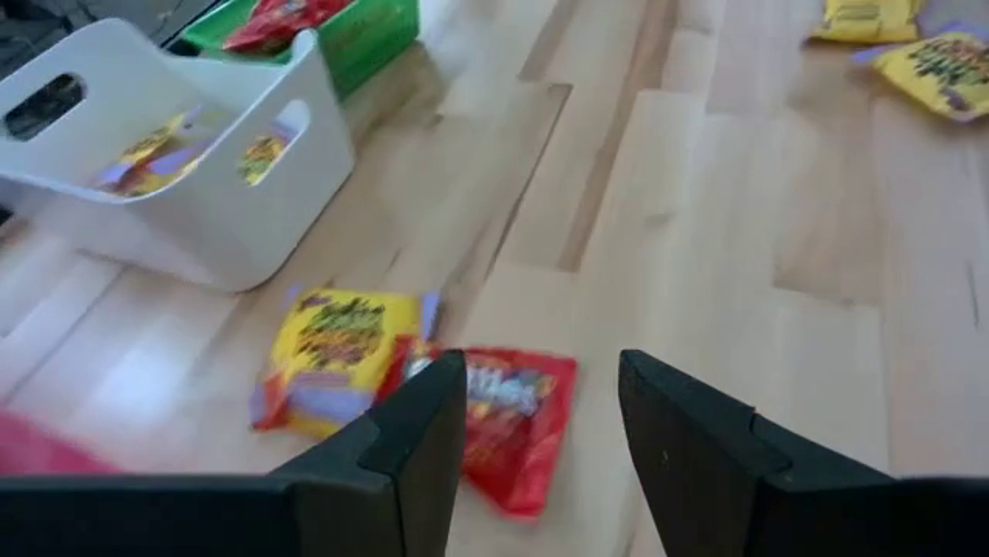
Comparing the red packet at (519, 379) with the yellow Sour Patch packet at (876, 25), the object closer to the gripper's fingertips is the red packet.
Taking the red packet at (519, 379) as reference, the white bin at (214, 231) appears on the left side in the photo.
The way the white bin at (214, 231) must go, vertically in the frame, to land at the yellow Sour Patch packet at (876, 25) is up.
